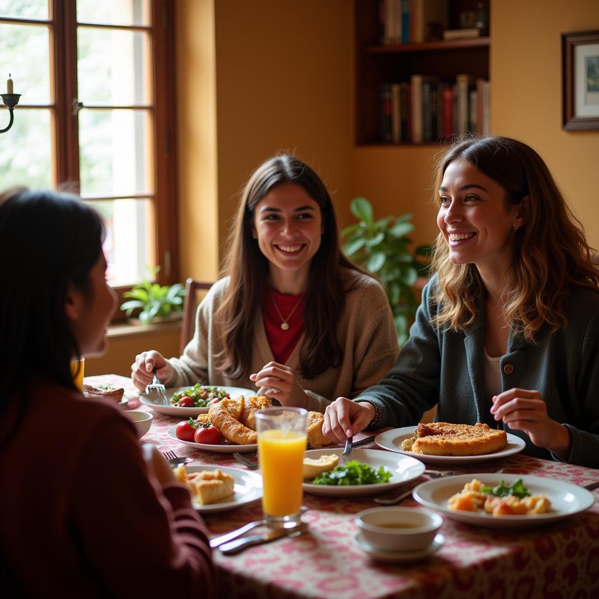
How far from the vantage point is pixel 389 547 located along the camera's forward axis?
1.21 m

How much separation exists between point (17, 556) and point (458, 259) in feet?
4.36

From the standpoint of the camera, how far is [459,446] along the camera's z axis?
167 cm

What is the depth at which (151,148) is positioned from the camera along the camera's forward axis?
4.09 meters

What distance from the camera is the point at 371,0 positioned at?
4.48 m

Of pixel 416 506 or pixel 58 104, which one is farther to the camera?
pixel 58 104

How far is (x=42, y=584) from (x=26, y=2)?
10.2 ft

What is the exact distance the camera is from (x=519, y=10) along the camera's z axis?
373cm

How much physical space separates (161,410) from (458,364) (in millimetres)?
762

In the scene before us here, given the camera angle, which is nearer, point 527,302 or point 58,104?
point 527,302

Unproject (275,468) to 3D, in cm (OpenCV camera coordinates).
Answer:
(-4, 27, 136)

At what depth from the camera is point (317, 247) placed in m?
2.54

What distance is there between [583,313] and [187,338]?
5.04 feet

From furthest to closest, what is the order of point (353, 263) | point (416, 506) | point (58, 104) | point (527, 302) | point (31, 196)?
point (58, 104)
point (353, 263)
point (527, 302)
point (416, 506)
point (31, 196)

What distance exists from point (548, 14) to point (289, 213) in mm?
1841

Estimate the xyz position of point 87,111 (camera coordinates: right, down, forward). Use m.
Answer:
(-0.96, -0.85, 3.83)

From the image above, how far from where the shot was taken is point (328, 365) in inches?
96.0

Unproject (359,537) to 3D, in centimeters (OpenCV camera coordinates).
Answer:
(9, 36, 127)

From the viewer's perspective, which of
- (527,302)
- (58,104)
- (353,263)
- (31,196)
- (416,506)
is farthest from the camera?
(58,104)

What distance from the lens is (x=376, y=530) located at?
1.21 metres

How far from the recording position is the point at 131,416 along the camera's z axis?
1923mm

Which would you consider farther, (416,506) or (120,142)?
(120,142)

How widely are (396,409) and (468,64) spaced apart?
281cm
